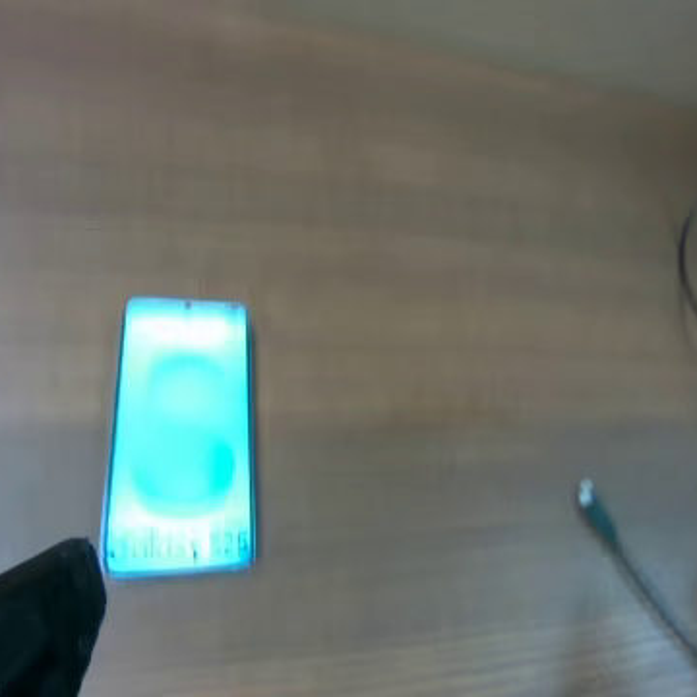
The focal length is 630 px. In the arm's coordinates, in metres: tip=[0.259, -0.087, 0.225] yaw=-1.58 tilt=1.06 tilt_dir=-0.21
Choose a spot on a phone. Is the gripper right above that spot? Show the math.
Phone: pixel (181, 492)
Going straight down, the gripper lands at: (237, 689)
Error right in the image ≈ -0.042 m
Error up in the image ≈ 0.086 m
Image right, in the arm's axes = (cos(yaw), sin(yaw)) = (cos(-1.58), sin(-1.58)) = (-0.009, -1.000)
Image up, in the arm's axes = (-sin(yaw), cos(yaw)) = (1.000, -0.009)
Move = error right · image right + error up · image up = -0.042 · (-0.009, -1.000) + 0.086 · (1.000, -0.009) = (0.086, 0.041) m
Goal = tip + move = (0.259, -0.087) + (0.086, 0.041) = (0.345, -0.046) m
Length of the move = √(0.086² + 0.041²) = 0.095 m
Lined up (within 0.02 m)? 0.095 ≥ 0.02, so no
